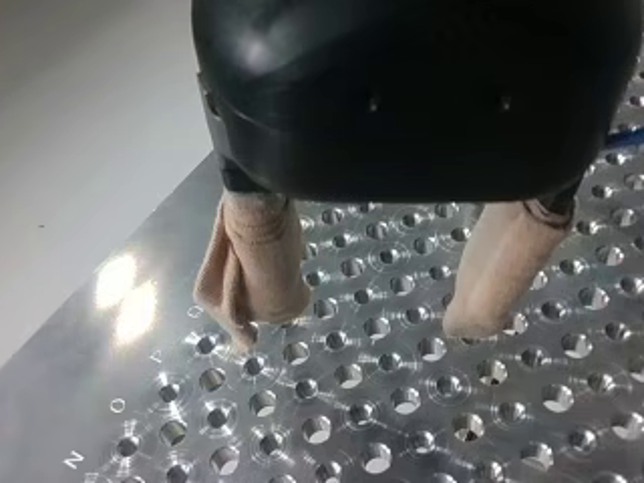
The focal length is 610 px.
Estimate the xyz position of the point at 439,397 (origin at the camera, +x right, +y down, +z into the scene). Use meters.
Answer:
(0.036, 0.048, 0.185)

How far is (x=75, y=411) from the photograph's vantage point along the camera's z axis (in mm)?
201

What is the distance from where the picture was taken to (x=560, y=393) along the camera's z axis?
0.180m

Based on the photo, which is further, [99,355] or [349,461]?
[99,355]

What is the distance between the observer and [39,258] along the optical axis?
0.254 m

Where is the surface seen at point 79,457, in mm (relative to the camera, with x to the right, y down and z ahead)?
(-74, 67, 190)

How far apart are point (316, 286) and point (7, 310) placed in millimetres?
119

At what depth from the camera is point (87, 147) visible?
0.299m

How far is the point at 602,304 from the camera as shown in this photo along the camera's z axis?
0.198 metres

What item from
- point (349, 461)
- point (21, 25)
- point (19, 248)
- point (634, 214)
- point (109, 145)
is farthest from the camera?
point (21, 25)

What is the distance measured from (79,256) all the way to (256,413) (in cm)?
10.8

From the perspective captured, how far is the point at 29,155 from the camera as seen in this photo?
0.302m

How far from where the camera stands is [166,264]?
23.9cm

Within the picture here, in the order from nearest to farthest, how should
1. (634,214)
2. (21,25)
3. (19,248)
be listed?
(634,214)
(19,248)
(21,25)

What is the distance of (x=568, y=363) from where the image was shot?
0.609 feet

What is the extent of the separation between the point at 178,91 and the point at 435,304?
0.188m

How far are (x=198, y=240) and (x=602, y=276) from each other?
0.151 metres

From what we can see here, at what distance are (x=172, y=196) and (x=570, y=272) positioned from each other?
163mm

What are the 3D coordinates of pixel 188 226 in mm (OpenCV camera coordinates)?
(-54, -6, 252)

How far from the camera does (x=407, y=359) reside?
195 millimetres

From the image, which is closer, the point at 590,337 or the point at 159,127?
the point at 590,337

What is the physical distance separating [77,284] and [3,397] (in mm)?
49

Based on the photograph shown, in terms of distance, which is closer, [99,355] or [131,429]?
[131,429]
